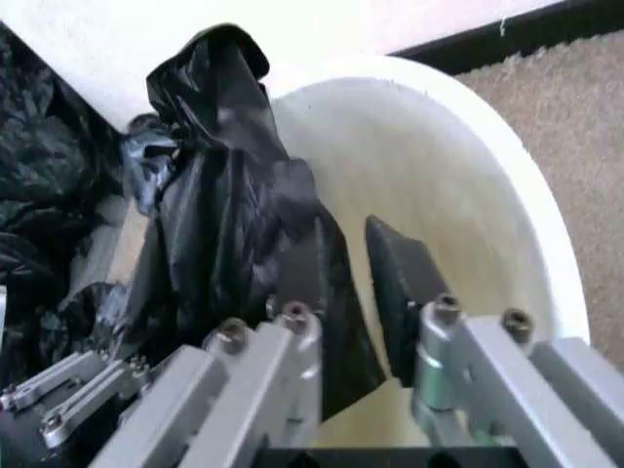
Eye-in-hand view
<question>Estimate how far from the lens the point at <465, 74> is. (in metres)</question>
<answer>0.484 m.</answer>
<question>How far into the scene is the point at <61, 104>, counting from the camera (metres)?</question>
<answer>0.649 m.</answer>
<question>The point at <53, 171> or the point at <52, 23>: which one is nearer the camera?</question>
<answer>The point at <52, 23>.</answer>
<question>Tell me the distance from the viewpoint to the point at <20, 117>. (in metres)</question>
<answer>0.618 m.</answer>
<question>Quick check: how far is the point at <20, 117> from the point at <53, 171> (metres)?</question>
<answer>0.090 m.</answer>
<question>How far away does the point at <17, 108> sit from the point where this was shot (metres)?</question>
<answer>0.616 m.</answer>
<question>Tell me how far into the scene the point at <66, 194> sits, measured from the camera. (in metres)</question>
<answer>0.665 m.</answer>
